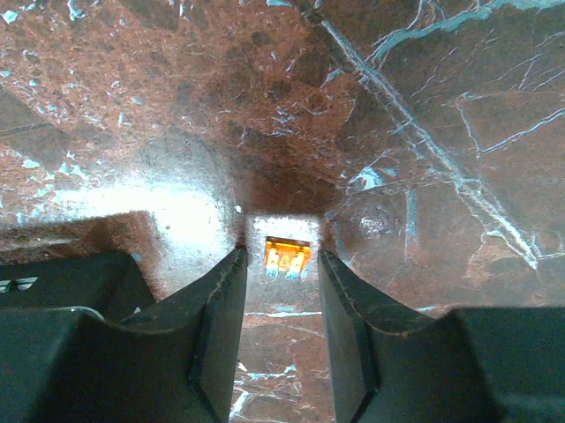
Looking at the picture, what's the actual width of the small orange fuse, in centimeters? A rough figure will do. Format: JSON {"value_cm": 2}
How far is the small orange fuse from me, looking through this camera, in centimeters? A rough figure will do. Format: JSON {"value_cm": 15}
